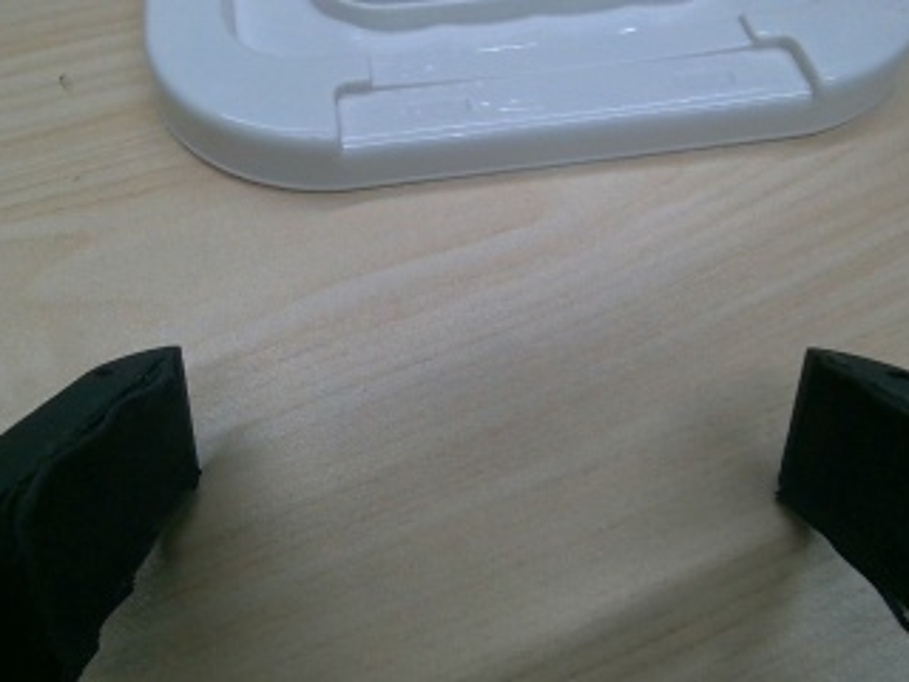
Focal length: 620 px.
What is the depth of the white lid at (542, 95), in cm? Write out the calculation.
Physical size ≈ 14.5 cm
Opposite edges: (163, 95), (884, 95)
Apparent size = 884 − 163 = 721 px
Depth = focal length × physical size ÷ apparent size = 620 × 14.5 ÷ 721 = 12.5 cm
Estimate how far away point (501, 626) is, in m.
0.088
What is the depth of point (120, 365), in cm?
7.9
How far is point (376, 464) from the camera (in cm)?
9.8
